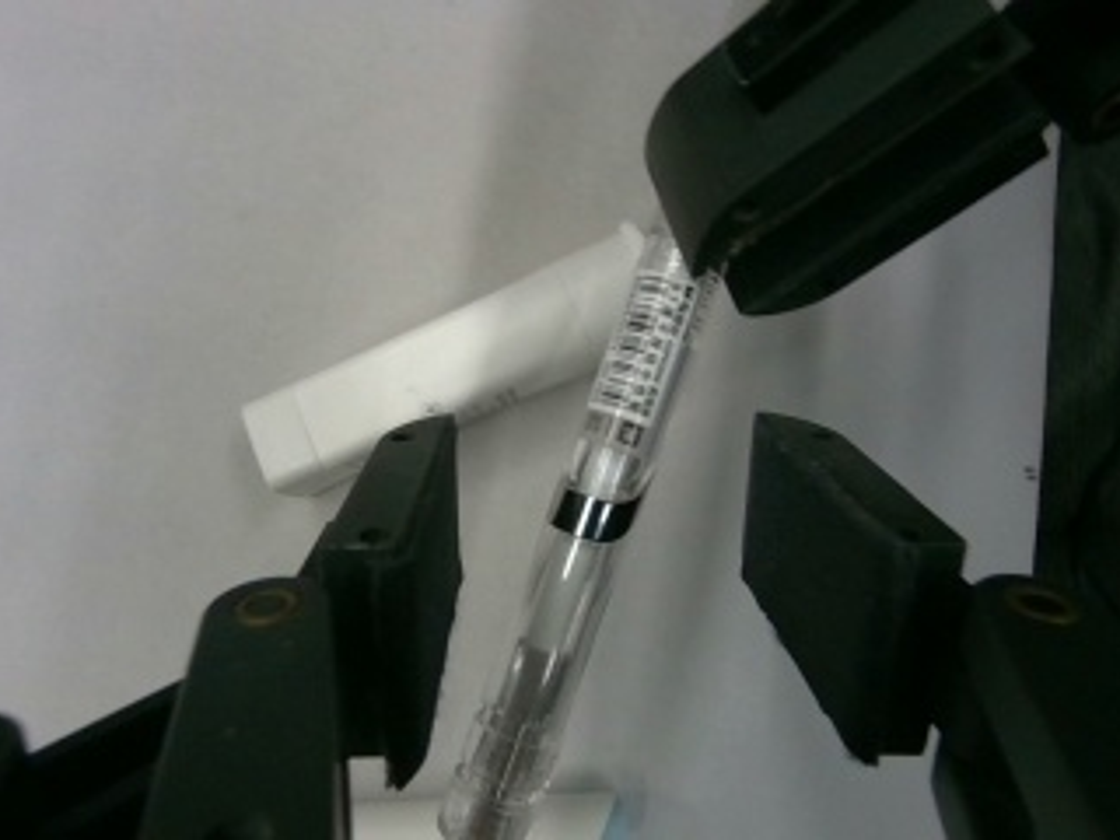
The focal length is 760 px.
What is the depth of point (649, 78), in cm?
18.3
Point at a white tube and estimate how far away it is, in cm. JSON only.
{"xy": [519, 341], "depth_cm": 14.9}
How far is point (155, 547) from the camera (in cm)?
16.9
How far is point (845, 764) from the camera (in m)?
0.151
